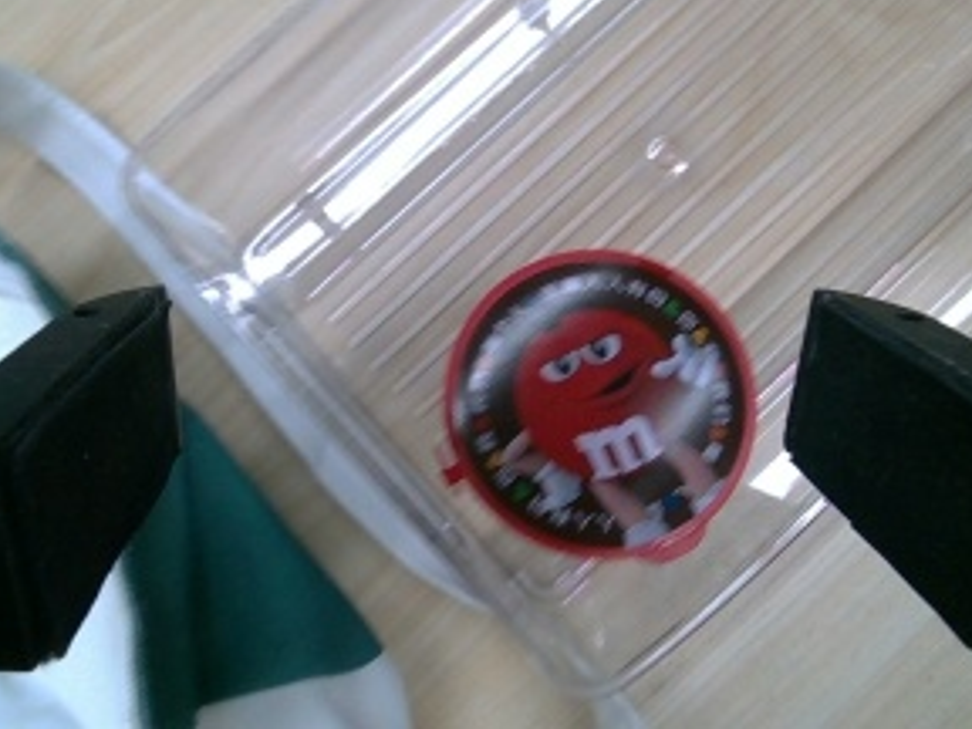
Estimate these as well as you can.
Q1. Compared to 29mm, is the round red candy tin wider?
A1. yep

